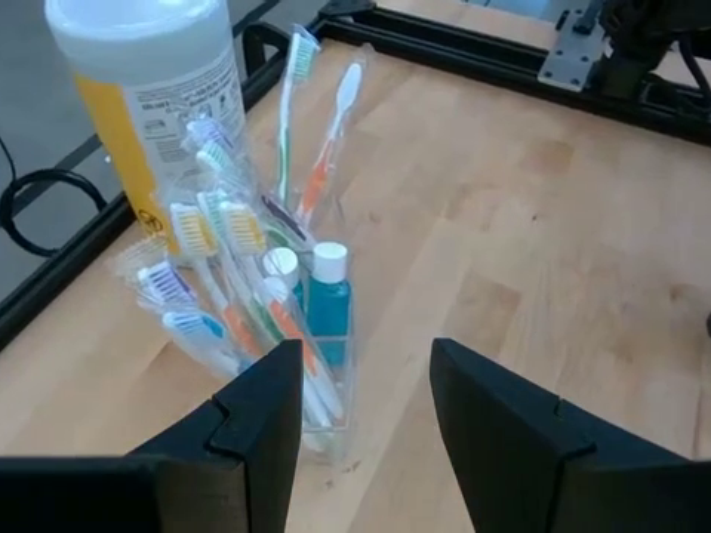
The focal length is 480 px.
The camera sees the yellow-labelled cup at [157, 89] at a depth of 11 in.
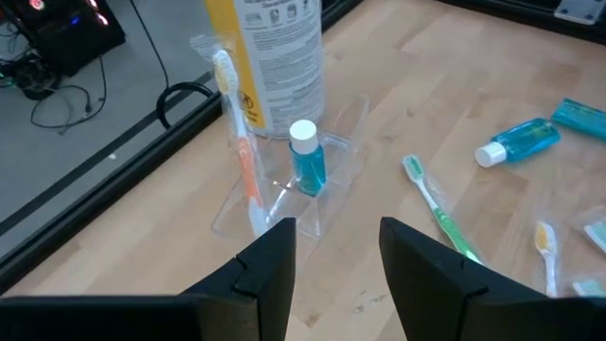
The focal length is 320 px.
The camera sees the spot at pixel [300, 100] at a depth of 13 in.
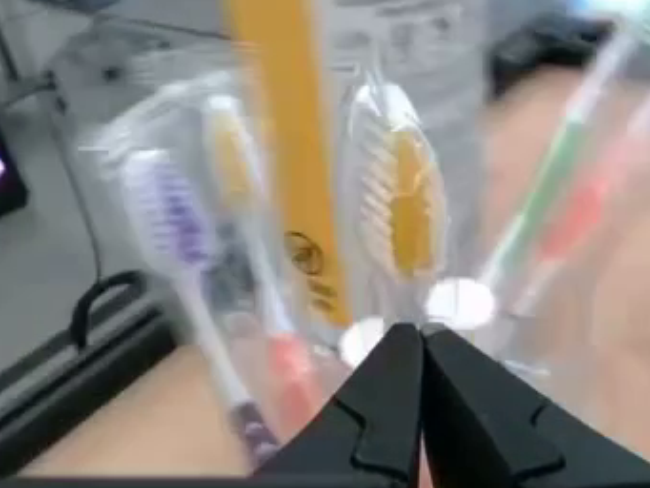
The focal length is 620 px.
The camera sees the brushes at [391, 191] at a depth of 6 in.
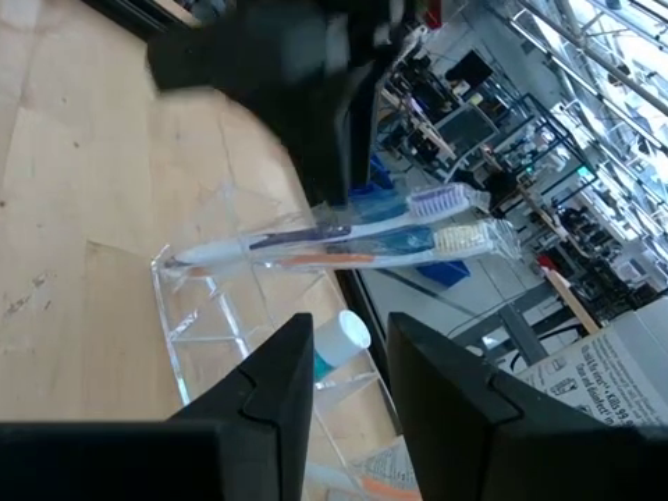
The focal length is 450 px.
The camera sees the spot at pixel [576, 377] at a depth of 8 in.
